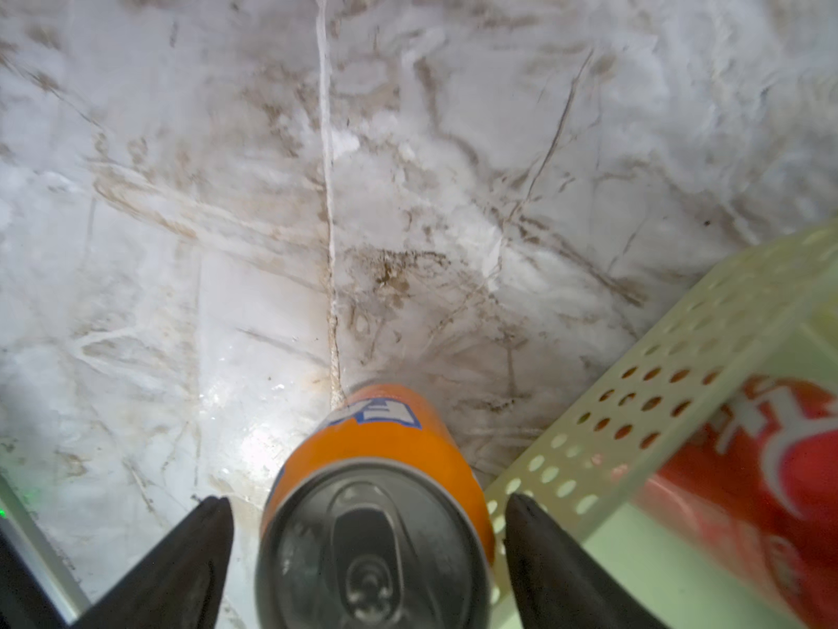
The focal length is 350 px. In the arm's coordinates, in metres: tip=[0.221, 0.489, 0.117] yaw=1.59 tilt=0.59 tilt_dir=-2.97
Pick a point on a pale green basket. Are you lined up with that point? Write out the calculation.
Pale green basket: at (663, 349)
Where the gripper would land: (371, 514)
Gap right in the image ≈ 0.123 m
Gap up in the image ≈ 0.043 m
Image right, in the arm's axes = (cos(yaw), sin(yaw)) = (cos(1.59), sin(1.59)) = (-0.019, 1.000)
Image up, in the arm's axes = (-sin(yaw), cos(yaw)) = (-1.000, -0.019)
Move = gap right * image right + gap up * image up = 0.123 * (-0.019, 1.000) + 0.043 * (-1.000, -0.019) = (-0.045, 0.122) m
New position = tip + move = (0.221, 0.489) + (-0.045, 0.122) = (0.176, 0.611) m
Length of the move = sqrt((-0.045)^2 + 0.122^2) = 0.130 m
Lined up (within 0.02 m)? 0.130 >= 0.02, so no
